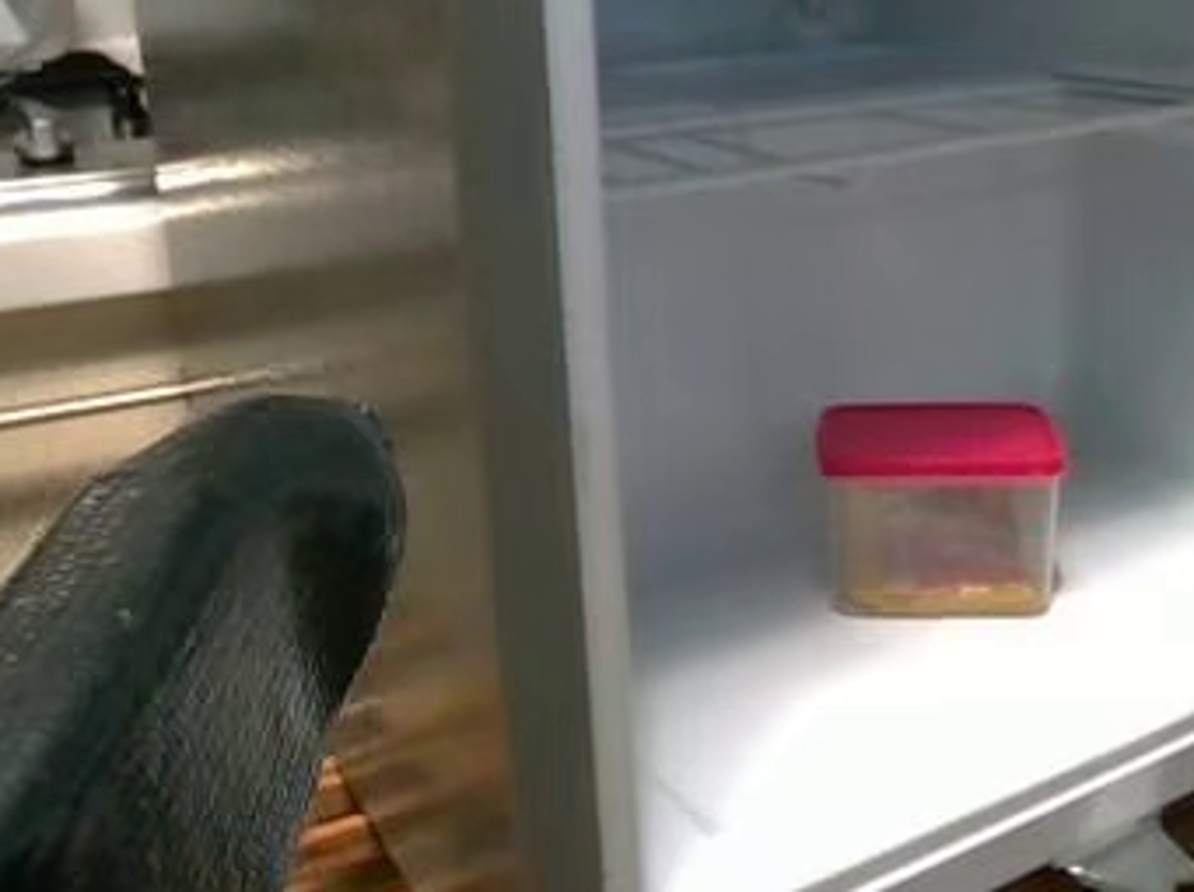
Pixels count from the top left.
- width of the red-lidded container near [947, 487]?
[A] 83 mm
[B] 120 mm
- A
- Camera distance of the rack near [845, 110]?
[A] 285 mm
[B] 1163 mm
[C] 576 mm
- C
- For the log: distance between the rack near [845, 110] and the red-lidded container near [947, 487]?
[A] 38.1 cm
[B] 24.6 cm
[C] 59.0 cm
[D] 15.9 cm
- D
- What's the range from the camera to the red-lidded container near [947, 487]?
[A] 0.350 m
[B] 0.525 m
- B
